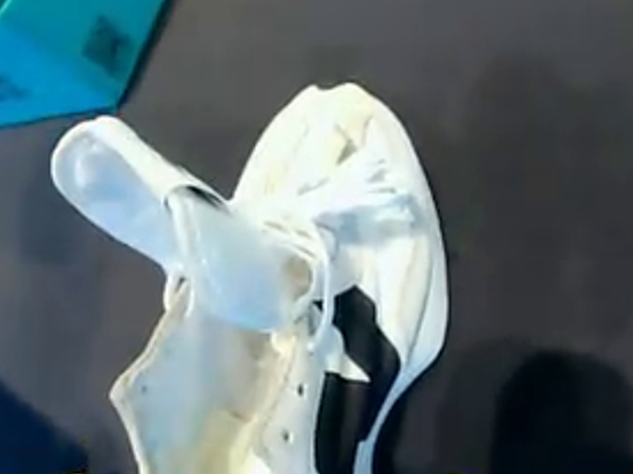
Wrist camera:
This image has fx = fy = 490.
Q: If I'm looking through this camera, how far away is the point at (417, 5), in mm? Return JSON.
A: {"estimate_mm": 308}
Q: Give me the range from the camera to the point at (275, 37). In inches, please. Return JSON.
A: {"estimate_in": 13.5}
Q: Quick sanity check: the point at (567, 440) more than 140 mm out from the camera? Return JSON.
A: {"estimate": true}
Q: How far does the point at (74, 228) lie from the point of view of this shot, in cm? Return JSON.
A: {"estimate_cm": 35.7}
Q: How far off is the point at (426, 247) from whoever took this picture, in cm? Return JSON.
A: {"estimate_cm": 21.9}
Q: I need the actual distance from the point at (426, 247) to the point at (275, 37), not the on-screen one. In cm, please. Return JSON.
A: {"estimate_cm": 21.3}
